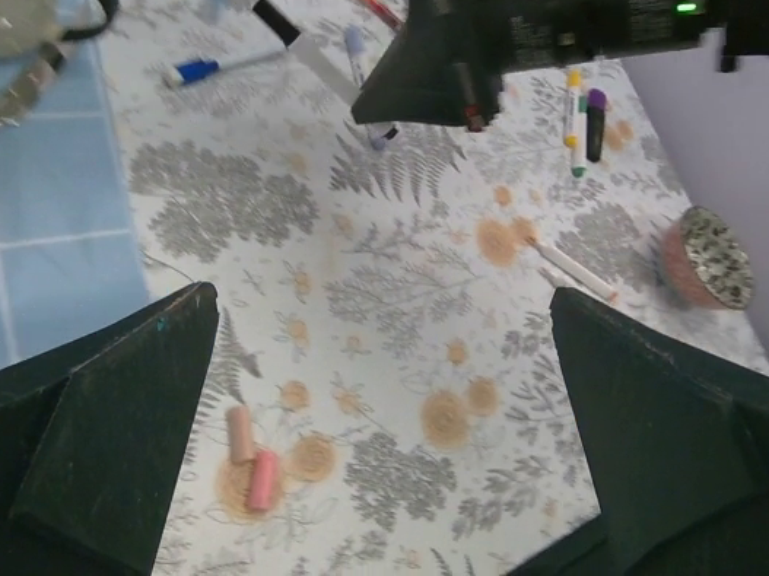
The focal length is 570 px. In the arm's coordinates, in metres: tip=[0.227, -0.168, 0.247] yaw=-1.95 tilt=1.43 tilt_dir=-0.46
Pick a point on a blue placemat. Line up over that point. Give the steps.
Blue placemat: pixel (38, 269)
Spot straight below the gripper: (177, 438)
Offset right in the picture ≈ -0.092 m
Offset up in the picture ≈ 0.080 m
Picture right, in the arm's axes = (cos(yaw), sin(yaw)) = (cos(-1.95), sin(-1.95)) = (-0.370, -0.929)
Picture up, in the arm's axes = (-sin(yaw), cos(yaw)) = (0.929, -0.370)
Move = offset right × picture right + offset up × picture up = -0.092 × (-0.370, -0.929) + 0.080 × (0.929, -0.370) = (0.108, 0.056) m
Goal = tip + move = (0.227, -0.168) + (0.108, 0.056) = (0.335, -0.112) m
Length of the move = √(0.108² + 0.056²) = 0.122 m
Lined up before the move (within 0.02 m)? 0.122 ≥ 0.02, so no
